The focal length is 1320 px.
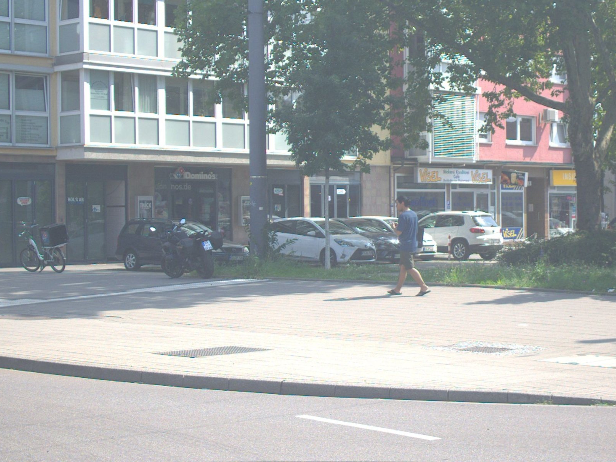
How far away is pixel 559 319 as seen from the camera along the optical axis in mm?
17708

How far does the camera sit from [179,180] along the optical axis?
42967 millimetres

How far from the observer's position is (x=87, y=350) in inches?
548

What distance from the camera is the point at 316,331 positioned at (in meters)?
17.1

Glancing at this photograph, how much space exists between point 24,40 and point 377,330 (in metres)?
24.7

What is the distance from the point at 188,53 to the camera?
41.3 m

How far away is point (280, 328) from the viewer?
689 inches

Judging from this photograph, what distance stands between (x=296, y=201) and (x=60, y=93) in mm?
10533

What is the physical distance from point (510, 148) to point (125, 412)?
47.4m

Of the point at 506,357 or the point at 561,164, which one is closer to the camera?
the point at 506,357

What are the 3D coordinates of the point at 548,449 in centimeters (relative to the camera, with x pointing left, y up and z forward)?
(-156, -140, 853)

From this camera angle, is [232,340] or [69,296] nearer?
[232,340]

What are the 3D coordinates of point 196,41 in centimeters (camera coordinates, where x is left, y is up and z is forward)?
(281, 476, 3336)

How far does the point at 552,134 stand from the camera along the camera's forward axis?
192ft

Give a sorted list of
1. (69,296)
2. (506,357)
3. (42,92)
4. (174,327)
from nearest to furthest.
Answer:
(506,357), (174,327), (69,296), (42,92)

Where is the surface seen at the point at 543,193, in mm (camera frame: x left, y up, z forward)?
(-10584, 1660, 59182)

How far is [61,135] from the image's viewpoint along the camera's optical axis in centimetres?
3967

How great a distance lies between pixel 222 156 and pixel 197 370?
99.9ft

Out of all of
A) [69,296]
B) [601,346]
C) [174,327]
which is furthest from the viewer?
[69,296]

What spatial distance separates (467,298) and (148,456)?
1317 cm

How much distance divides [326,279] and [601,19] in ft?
54.2

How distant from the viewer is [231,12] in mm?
32366

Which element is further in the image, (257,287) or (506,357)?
(257,287)
